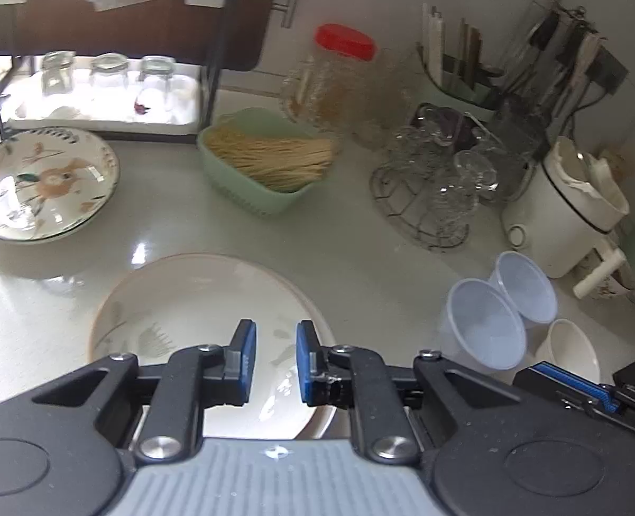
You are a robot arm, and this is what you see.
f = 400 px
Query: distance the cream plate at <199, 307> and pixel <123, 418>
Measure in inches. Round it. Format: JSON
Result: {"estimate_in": 11}
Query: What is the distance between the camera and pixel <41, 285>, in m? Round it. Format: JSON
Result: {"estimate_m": 0.30}
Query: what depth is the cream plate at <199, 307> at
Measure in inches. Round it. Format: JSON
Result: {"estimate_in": 14}
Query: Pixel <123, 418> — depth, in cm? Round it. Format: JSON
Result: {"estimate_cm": 8}
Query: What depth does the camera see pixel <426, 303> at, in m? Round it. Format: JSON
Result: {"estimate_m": 0.46}
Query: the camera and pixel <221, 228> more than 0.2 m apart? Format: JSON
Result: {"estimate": true}
